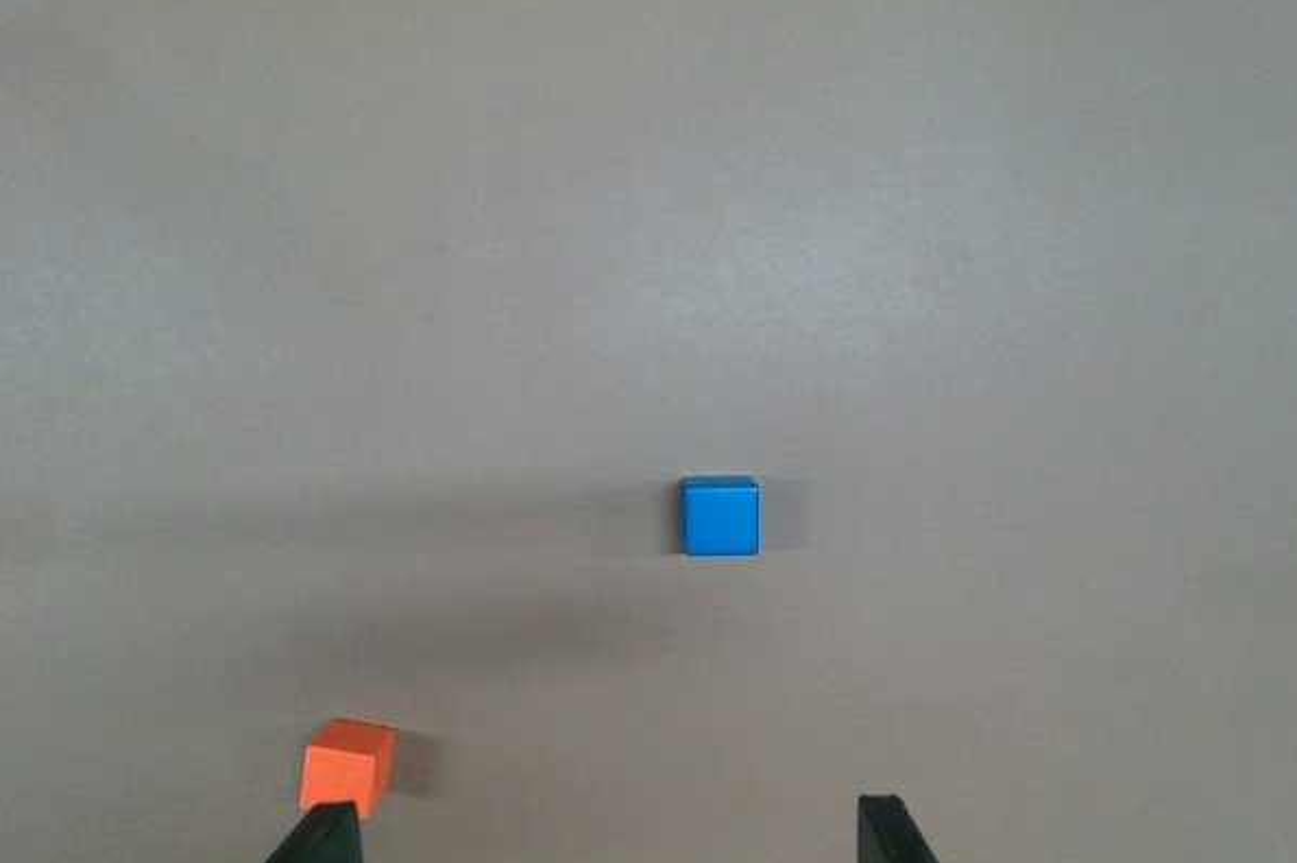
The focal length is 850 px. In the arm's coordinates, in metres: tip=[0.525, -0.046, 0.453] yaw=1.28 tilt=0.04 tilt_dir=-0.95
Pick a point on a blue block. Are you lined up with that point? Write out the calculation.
Blue block: at (720, 502)
Going straight down, the gripper lands at: (659, 495)
Offset right in the picture ≈ 0.041 m
Offset up in the picture ≈ 0.001 m
Picture right, in the arm's axes = (cos(yaw), sin(yaw)) = (cos(1.28), sin(1.28)) = (0.287, 0.958)
Picture up, in the arm's axes = (-sin(yaw), cos(yaw)) = (-0.958, 0.287)
Move = offset right × picture right + offset up × picture up = 0.041 × (0.287, 0.958) + 0.001 × (-0.958, 0.287) = (0.011, 0.040) m
New position = tip + move = (0.525, -0.046) + (0.011, 0.040) = (0.536, -0.006) m
Length of the move = √(0.011² + 0.040²) = 0.041 m
Lined up (within 0.02 m)? 0.041 ≥ 0.02, so no
